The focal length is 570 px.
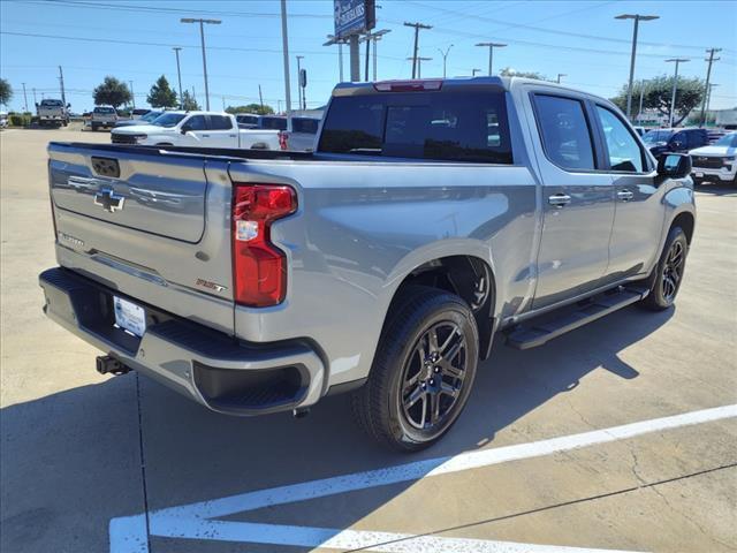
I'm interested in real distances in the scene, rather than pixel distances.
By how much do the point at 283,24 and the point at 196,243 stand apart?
22.2 m

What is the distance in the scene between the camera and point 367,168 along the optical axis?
2494 millimetres

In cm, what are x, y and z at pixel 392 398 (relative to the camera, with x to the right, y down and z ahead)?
(12, 60, 283)

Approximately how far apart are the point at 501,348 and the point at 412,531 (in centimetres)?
240

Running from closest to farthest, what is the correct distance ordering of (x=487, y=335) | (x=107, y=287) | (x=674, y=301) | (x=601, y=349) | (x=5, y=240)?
(x=107, y=287) → (x=487, y=335) → (x=601, y=349) → (x=674, y=301) → (x=5, y=240)

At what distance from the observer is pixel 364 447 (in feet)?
10.6

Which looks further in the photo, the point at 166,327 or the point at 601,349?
the point at 601,349

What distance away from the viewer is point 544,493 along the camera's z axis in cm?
286

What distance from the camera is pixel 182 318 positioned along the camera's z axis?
8.12ft

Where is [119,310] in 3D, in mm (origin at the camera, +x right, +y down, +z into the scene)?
(-1244, 169, 2854)

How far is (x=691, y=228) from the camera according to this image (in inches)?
231

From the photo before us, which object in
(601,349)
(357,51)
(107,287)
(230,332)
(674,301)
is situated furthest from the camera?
(357,51)

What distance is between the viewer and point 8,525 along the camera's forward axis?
256 cm

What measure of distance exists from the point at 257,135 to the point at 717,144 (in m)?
15.8

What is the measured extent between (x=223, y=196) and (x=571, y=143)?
2738mm

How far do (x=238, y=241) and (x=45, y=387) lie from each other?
2498 millimetres

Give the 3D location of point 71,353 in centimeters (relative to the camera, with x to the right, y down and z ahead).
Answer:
(-225, 58, 435)

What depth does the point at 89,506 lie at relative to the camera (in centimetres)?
268

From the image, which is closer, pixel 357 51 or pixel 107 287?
pixel 107 287

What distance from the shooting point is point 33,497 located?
2738mm

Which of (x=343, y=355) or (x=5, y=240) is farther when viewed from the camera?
(x=5, y=240)

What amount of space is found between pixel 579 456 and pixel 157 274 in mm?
2436

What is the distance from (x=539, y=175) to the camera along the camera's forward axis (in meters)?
3.50
